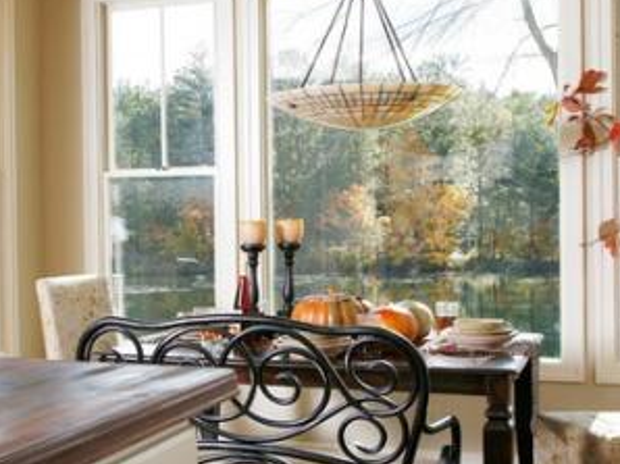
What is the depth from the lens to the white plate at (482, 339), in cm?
335.4
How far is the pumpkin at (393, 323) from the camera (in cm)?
343.6
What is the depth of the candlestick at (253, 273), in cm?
364.3
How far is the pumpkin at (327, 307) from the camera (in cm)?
329.3
